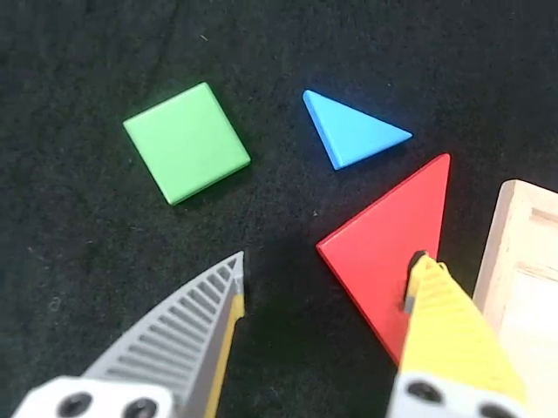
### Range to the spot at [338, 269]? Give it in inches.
The spot at [338, 269] sits about 6.0 in away.

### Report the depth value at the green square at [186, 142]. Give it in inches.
About 5.8 in from the camera.

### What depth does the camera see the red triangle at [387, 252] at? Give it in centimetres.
That's 15.5 cm.

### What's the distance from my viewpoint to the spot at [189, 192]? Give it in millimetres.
About 147 mm from the camera.

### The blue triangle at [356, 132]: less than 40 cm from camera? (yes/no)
yes

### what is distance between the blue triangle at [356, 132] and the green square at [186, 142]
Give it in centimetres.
6.7 cm or so.

